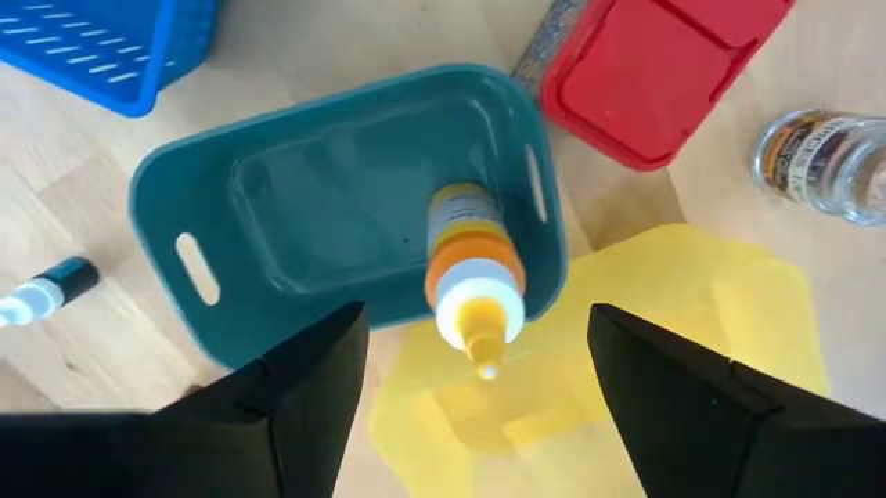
Considering the small yellow food-colour bottle at <475, 278> and the teal bin at <296, 188>, the one nearest the gripper tips turns out to be the small yellow food-colour bottle.
In the gripper's forward direction, the gap from the tips to the yellow nozzle at <481, 323> measures 1.6 cm.
